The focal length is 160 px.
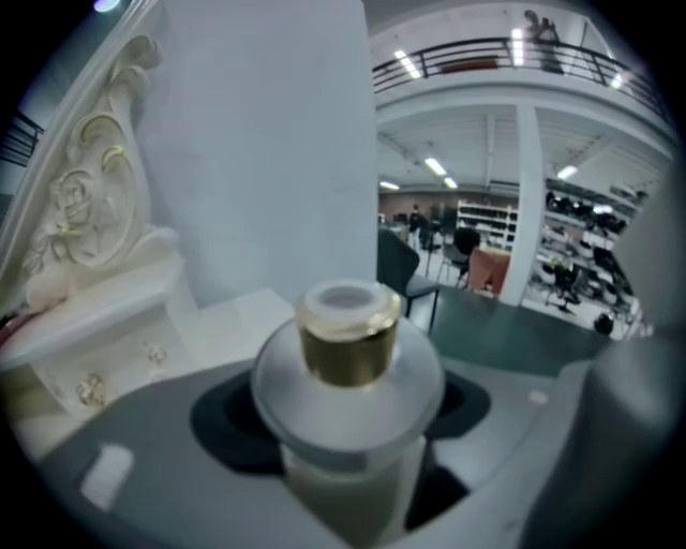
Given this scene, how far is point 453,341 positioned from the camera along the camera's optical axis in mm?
1176

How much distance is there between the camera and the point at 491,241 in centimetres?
368.9

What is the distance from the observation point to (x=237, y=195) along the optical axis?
222 mm

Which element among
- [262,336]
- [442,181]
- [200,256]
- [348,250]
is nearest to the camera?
[262,336]

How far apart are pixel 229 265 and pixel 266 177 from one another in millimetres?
167

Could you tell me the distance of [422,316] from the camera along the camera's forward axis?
4.721 ft

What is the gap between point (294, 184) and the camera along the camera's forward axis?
0.290 metres

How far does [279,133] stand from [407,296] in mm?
945

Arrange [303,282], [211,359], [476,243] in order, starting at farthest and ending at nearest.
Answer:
[476,243]
[303,282]
[211,359]

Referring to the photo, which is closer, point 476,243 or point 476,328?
point 476,328

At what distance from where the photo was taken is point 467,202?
386.5 centimetres

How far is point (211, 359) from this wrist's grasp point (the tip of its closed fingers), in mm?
144

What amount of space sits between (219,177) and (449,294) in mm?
2398

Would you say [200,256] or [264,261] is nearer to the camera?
[200,256]

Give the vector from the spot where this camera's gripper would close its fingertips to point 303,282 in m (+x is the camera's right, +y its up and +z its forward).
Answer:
(-0.098, 0.035, 0.251)

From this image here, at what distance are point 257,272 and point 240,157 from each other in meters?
0.205

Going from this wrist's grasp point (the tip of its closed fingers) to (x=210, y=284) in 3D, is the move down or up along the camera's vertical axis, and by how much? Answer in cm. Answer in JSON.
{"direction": "up", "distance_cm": 3.7}

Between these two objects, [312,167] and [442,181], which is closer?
[312,167]

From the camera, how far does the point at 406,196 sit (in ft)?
14.077

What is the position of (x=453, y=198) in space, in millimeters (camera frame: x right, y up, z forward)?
(3238, 2229, 3957)

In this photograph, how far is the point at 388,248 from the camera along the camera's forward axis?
34.34 inches

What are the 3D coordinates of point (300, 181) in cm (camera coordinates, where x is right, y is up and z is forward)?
(-8.8, 19.0, 29.8)

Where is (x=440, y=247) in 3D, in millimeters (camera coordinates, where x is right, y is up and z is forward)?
(2388, 683, 3636)

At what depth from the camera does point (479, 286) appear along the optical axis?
1.773 metres

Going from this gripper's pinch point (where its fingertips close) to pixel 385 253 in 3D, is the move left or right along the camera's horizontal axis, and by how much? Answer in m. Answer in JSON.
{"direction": "right", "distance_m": 0.233}

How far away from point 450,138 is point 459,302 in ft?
9.711

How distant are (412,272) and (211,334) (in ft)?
2.873
